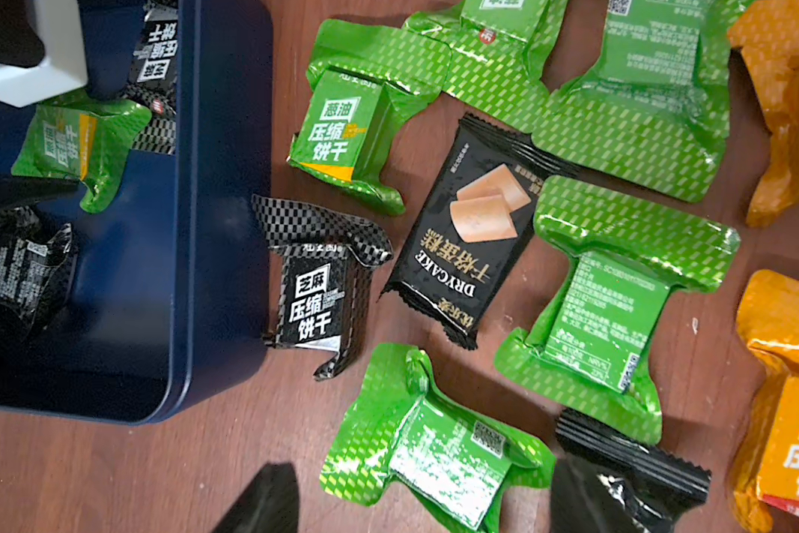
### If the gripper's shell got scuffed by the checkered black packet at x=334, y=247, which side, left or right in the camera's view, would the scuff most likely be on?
left

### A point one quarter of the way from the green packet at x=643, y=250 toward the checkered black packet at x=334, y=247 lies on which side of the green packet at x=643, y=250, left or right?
left

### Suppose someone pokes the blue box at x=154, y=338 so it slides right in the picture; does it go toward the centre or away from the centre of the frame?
toward the centre

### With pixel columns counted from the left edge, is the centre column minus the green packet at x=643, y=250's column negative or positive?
negative

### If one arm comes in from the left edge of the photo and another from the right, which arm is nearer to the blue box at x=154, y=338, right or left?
left

